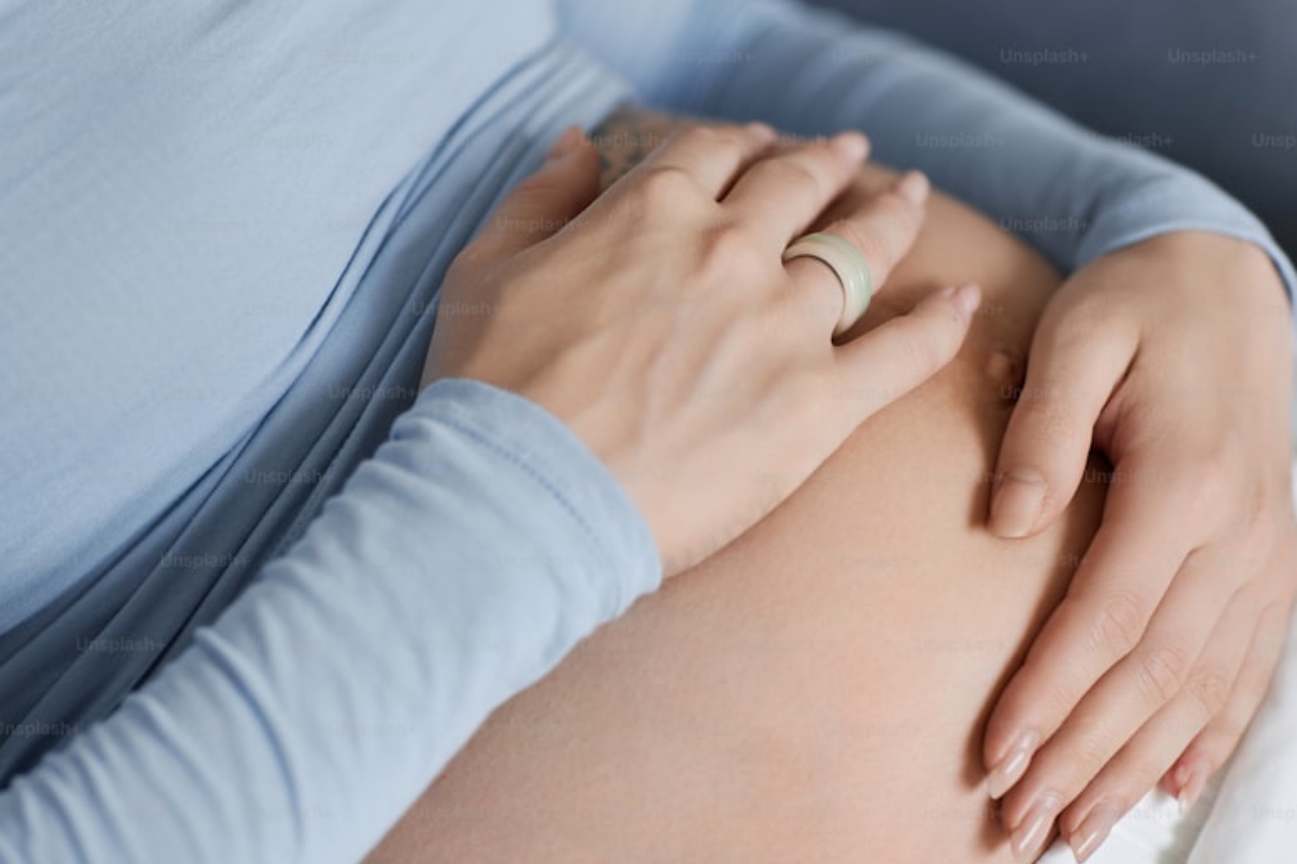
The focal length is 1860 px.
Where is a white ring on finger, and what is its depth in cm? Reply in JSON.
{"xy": [840, 268], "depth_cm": 39.1}
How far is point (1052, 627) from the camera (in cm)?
38.7
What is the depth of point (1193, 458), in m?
0.409
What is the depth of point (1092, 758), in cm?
38.7
